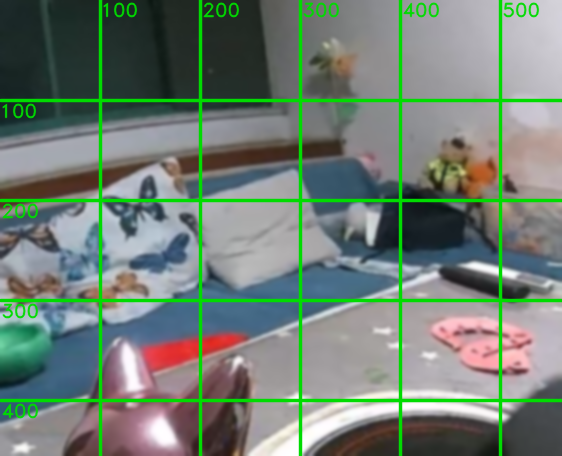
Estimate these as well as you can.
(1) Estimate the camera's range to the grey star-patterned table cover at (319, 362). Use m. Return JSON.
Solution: {"value_m": 0.63}
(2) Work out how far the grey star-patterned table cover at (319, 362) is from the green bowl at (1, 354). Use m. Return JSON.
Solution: {"value_m": 0.97}
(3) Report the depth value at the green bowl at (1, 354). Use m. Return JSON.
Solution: {"value_m": 1.28}
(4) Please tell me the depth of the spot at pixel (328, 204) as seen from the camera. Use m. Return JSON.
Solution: {"value_m": 2.65}
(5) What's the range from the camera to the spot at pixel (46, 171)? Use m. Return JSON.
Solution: {"value_m": 2.49}
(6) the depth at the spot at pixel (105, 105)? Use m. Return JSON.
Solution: {"value_m": 2.85}
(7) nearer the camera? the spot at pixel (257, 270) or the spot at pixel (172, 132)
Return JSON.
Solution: {"value": "spot at pixel (257, 270)"}
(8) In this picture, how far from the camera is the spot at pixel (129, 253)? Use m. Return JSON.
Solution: {"value_m": 1.95}
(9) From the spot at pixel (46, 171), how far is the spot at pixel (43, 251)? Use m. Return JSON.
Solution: {"value_m": 0.84}
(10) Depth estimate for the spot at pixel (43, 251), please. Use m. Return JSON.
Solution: {"value_m": 1.78}
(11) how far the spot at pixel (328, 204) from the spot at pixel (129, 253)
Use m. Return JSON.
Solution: {"value_m": 1.02}
